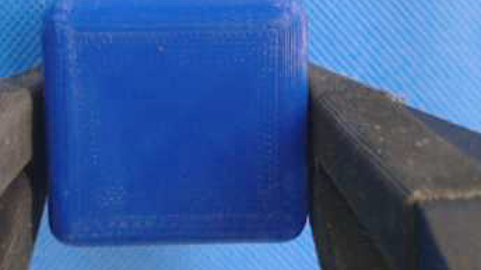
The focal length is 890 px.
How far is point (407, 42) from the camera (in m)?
0.19
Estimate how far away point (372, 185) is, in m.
0.11
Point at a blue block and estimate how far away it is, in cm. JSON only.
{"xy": [176, 115], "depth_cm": 13.4}
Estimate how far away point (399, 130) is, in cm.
11.8
